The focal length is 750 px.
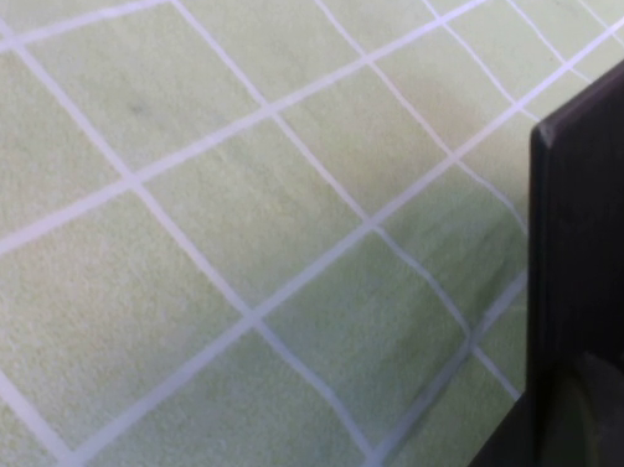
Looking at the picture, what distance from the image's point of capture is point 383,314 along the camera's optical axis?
178 mm

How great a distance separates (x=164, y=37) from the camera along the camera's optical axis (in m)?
0.19

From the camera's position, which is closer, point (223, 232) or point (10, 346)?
point (10, 346)

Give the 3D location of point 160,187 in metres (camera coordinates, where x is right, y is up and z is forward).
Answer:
(-0.033, 0.010, 0.167)

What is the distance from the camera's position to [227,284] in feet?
0.53

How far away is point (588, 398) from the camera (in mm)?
98

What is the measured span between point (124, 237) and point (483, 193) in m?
0.11

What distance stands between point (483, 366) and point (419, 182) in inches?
2.16

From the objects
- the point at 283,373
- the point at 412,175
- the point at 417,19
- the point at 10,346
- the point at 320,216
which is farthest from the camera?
the point at 417,19

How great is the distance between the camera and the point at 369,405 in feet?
0.53

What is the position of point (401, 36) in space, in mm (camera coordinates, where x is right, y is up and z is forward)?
(29, 64, 245)

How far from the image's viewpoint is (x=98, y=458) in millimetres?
130

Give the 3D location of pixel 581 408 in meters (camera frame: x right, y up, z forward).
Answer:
(0.035, -0.023, 0.097)

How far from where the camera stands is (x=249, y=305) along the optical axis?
0.16 metres

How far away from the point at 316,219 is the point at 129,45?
0.06 m

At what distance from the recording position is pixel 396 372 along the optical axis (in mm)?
171

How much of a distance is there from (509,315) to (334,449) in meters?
0.07

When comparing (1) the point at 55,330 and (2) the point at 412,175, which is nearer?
(1) the point at 55,330

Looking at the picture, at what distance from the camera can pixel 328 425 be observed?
0.509 feet

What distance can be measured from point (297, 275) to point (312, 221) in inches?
0.69

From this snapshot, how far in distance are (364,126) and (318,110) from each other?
15mm

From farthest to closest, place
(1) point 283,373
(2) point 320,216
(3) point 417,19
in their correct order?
(3) point 417,19 → (2) point 320,216 → (1) point 283,373

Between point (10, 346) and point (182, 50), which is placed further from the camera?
point (182, 50)
